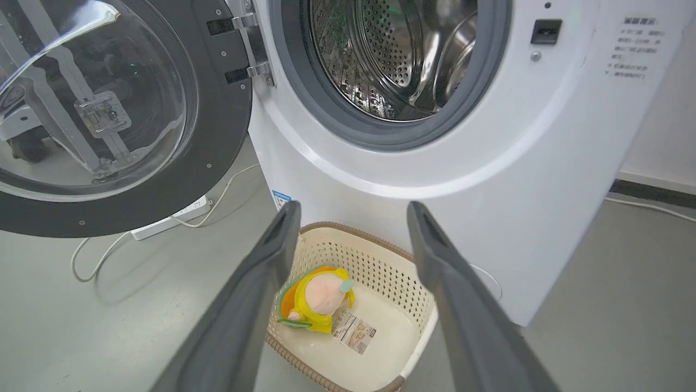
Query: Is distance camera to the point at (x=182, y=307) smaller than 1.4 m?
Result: yes
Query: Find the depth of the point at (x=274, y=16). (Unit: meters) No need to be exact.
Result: around 0.41 m
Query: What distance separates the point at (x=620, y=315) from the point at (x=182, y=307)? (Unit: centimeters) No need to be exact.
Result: around 91 cm
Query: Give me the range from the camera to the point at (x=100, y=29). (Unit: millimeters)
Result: around 319 mm
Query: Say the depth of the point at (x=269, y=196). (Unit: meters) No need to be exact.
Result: around 0.93 m
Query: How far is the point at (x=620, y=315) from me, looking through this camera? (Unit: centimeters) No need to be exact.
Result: around 47 cm
